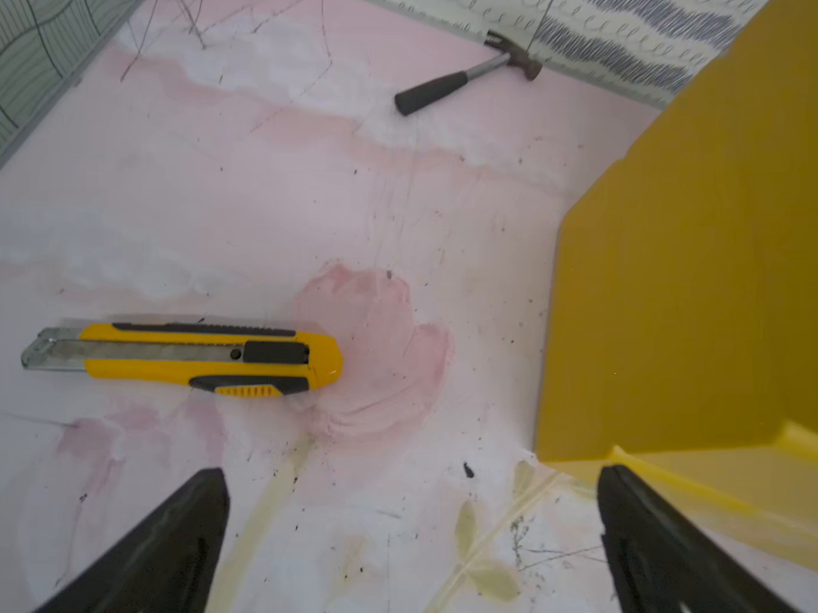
Relative to where the hand is now, is the yellow-and-black utility knife left or right? Tell me briefly.
The answer is left.

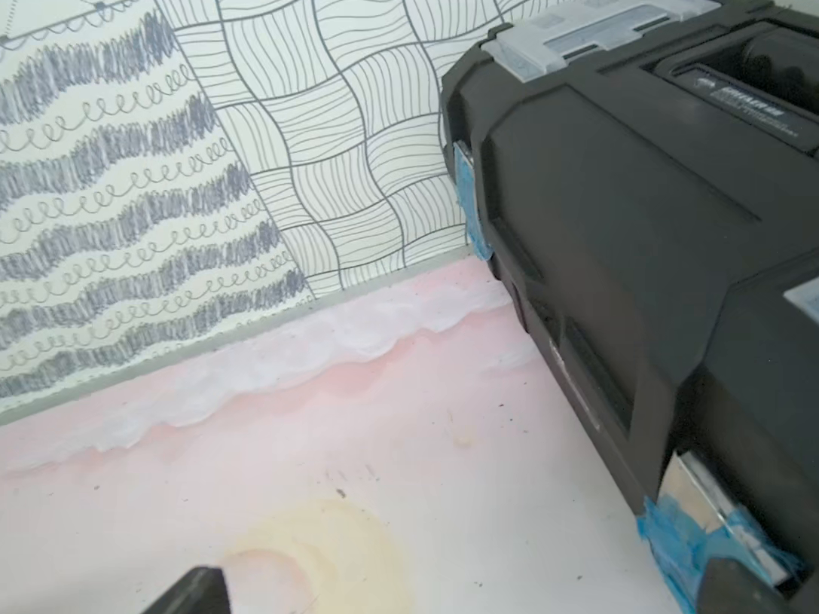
Relative to where the hand is now, is the toolbox at pixel 760,297 left or right? Tell me briefly.
The answer is right.

